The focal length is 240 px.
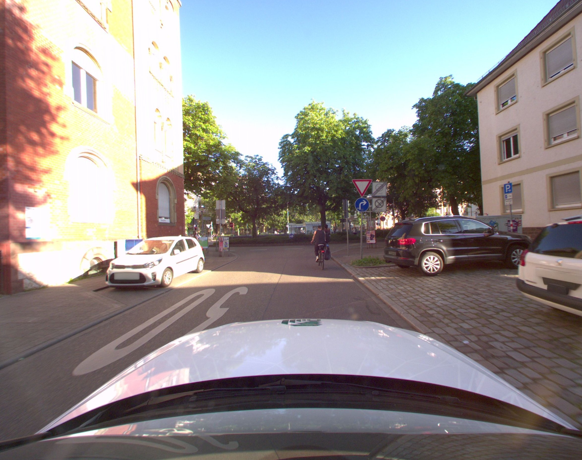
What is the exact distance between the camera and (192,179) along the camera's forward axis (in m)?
20.8

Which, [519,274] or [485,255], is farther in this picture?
[485,255]

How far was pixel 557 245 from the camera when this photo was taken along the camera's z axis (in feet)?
10.5

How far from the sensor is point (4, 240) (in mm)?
6762

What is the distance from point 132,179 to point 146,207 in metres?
1.43

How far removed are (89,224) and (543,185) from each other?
20.3 metres

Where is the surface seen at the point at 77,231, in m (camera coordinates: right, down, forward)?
(-7.47, 0.05, 8.67)

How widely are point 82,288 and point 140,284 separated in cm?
180

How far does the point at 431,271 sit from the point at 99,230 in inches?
466

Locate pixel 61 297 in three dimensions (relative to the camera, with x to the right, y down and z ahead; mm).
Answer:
(-5694, 1644, 6186)

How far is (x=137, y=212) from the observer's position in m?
11.8

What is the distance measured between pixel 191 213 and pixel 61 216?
52990 millimetres

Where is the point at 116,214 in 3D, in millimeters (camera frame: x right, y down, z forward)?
(-7395, -654, 10444)

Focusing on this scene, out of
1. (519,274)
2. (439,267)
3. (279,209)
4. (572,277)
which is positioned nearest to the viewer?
(572,277)

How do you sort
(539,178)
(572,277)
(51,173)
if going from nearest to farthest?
1. (572,277)
2. (51,173)
3. (539,178)

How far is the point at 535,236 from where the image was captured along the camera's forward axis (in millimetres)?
3631

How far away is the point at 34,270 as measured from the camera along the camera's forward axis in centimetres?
719

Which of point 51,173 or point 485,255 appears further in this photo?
point 51,173

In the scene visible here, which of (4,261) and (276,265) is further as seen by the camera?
(276,265)

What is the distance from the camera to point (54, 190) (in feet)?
26.0

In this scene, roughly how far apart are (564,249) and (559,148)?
12.4m

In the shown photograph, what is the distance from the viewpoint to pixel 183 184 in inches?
632

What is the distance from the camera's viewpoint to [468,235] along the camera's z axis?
265 inches
